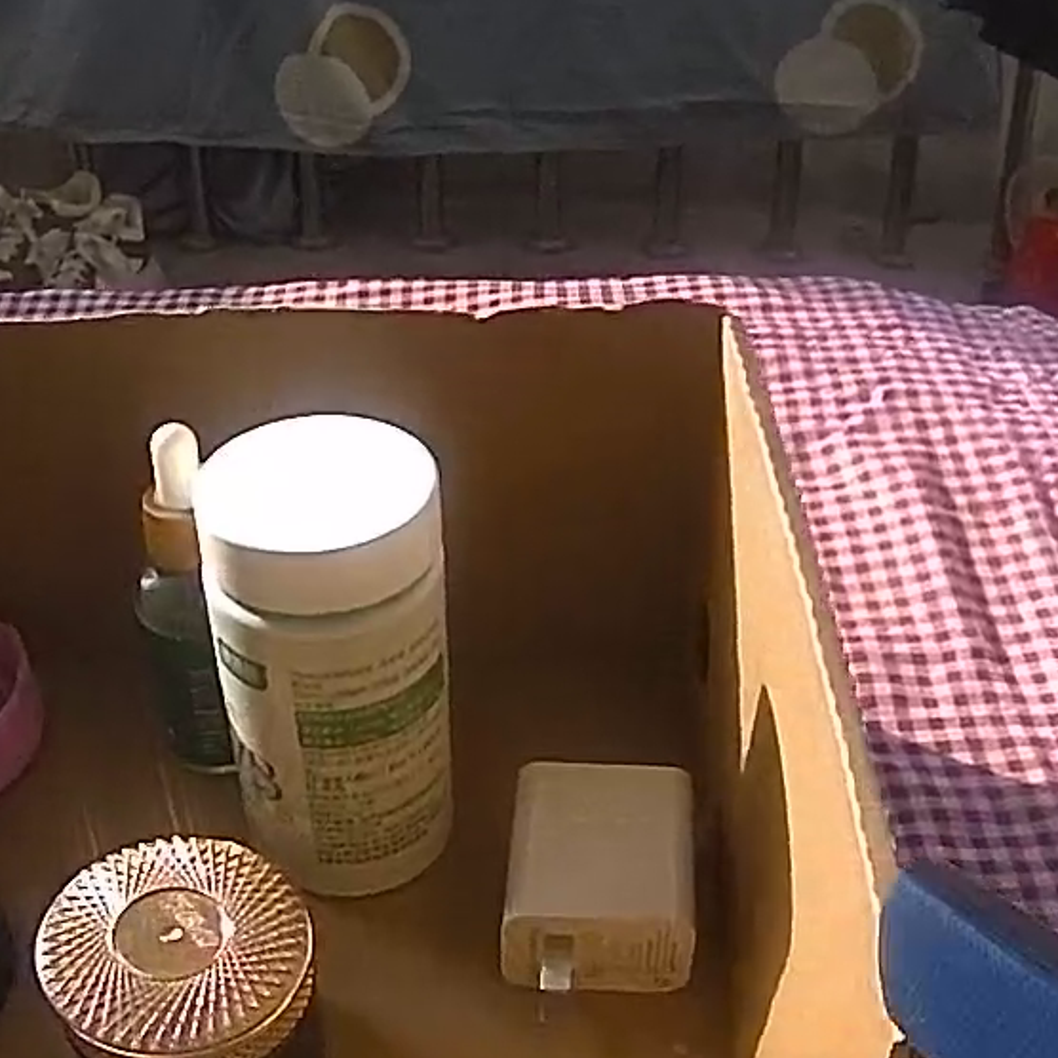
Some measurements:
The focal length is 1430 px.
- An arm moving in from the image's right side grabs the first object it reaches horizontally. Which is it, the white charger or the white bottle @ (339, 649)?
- The white charger.
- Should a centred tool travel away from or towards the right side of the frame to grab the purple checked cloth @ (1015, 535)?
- Towards.
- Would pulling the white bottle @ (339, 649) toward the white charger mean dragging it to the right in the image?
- Yes.
